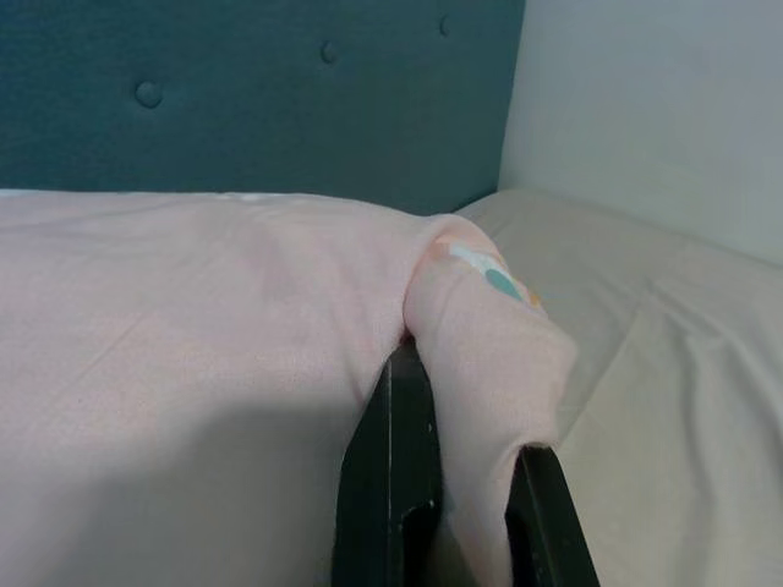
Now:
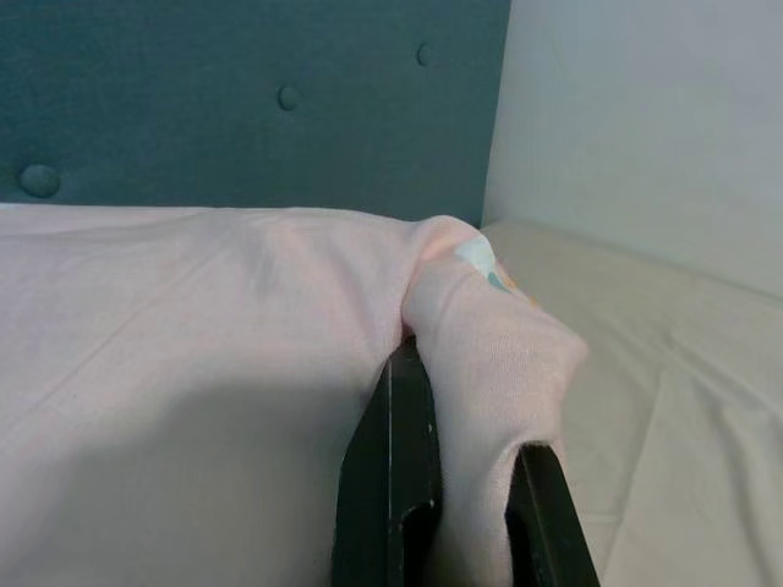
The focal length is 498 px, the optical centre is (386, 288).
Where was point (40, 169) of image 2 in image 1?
[150, 85]
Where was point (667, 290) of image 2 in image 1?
[656, 250]
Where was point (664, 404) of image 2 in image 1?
[637, 332]
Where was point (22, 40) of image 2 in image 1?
out of view
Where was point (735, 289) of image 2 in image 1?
[720, 252]
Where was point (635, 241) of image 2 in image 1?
[631, 207]
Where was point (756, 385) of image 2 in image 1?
[720, 323]
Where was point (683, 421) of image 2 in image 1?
[650, 345]
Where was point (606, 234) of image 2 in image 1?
[605, 200]
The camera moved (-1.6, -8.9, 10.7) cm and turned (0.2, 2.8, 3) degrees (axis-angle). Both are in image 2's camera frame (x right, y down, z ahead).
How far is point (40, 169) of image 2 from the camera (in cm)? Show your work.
Same point in image 1: (150, 85)
Lens distortion: small
Corrected for the turn = (150, 85) rotated by (-0.2, -2.8, -3) degrees = (109, 95)
Parallax in y = 95 - 169 = -74 px
Pixels from centre = 95 - 288 = -193 px
Depth = (focal length * move down - pixels from centre * move ahead) / parallax = (498 * (-8.9) - (-193) * 10.7) / (-74) = (-4432.2 - (-2065.1)) / (-74) = -2367.1 / (-74) = 32.0 cm
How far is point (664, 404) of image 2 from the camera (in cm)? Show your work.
Same point in image 1: (637, 332)
Lens distortion: small
Corrected for the turn = (637, 332) rotated by (-0.2, -2.8, -3) degrees = (609, 320)
Parallax in y = 320 - 404 = -84 px
Pixels from centre = 320 - 288 = 32 px
Depth = (focal length * move down - pixels from centre * move ahead) / parallax = (498 * (-8.9) - 32 * 10.7) / (-84) = (-4432.2 - 342.4) / (-84) = -4774.6 / (-84) = 56.8 cm
